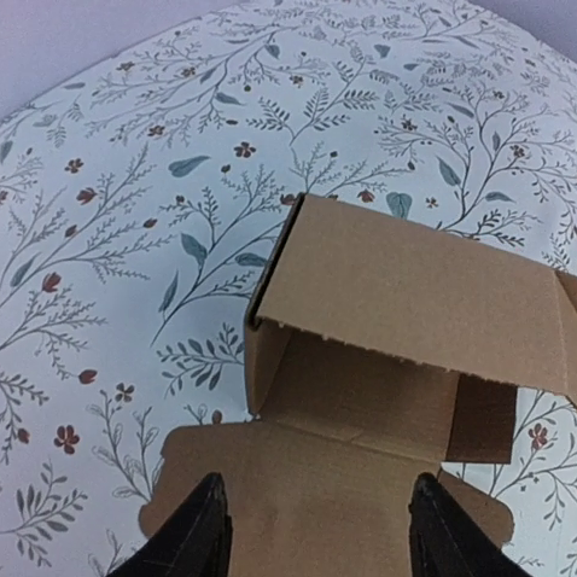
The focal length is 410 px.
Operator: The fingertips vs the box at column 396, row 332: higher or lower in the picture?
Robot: Lower.
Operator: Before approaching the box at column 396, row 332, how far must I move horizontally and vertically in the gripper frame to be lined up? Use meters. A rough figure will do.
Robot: Right by 0.02 meters, then up by 0.02 meters.
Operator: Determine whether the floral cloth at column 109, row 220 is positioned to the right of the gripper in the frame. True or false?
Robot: False.
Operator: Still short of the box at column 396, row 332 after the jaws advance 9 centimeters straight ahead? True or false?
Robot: False.
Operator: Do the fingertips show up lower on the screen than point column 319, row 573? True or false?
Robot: False.
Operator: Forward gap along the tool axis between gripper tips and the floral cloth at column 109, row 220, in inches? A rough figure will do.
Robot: 8 inches.
